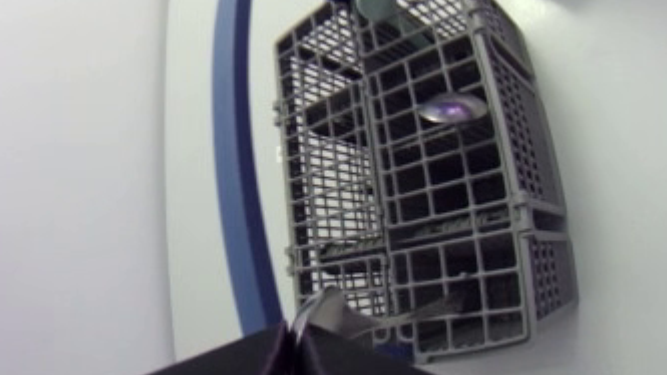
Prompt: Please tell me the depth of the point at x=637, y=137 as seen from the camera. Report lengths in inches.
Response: 9.8 in

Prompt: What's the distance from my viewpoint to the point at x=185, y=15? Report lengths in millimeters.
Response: 683 mm

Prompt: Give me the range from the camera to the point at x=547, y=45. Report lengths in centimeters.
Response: 29.8 cm

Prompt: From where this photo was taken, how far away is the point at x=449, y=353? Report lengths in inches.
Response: 7.9 in

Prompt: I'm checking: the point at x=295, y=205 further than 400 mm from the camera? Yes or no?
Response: no

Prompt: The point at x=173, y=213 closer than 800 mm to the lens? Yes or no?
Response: yes

